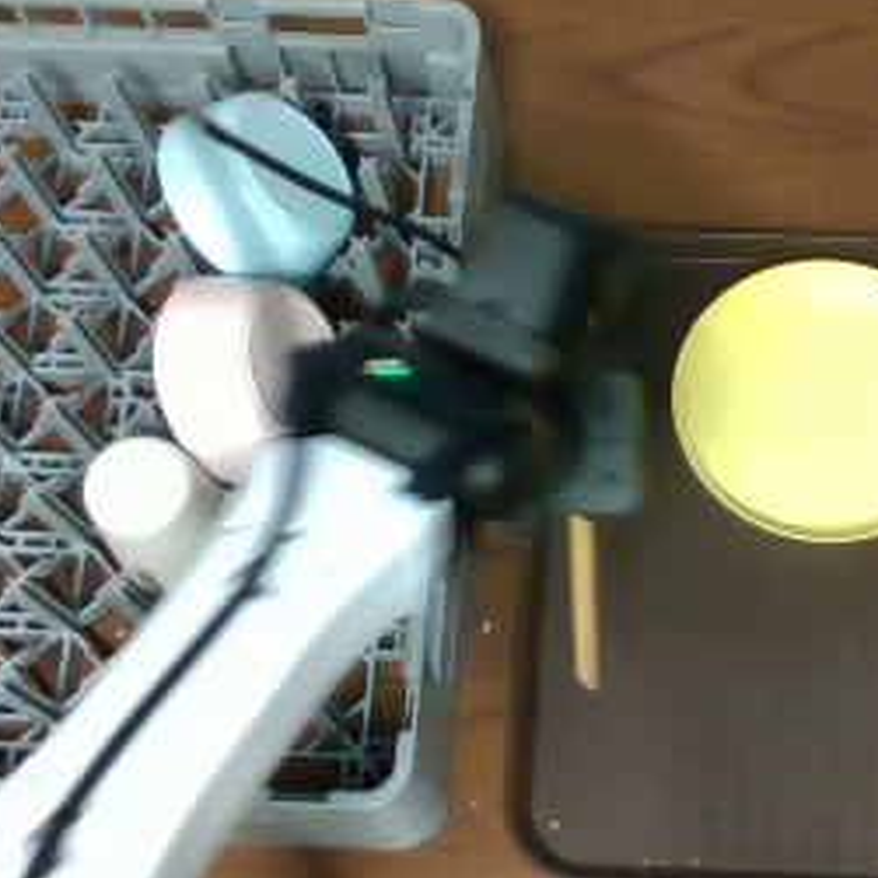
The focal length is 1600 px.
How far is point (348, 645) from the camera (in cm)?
51.7
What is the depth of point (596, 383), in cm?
70.3
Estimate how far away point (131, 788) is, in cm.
44.1
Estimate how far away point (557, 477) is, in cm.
68.3
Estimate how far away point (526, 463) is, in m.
0.579
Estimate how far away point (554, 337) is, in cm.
60.8
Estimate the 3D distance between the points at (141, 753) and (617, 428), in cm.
30.3
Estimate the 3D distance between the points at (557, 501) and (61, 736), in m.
0.295
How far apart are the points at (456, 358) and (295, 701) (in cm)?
15.3
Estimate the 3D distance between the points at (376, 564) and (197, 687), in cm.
7.0
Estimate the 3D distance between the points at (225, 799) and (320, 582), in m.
0.070
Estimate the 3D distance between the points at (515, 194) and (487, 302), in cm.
4.1
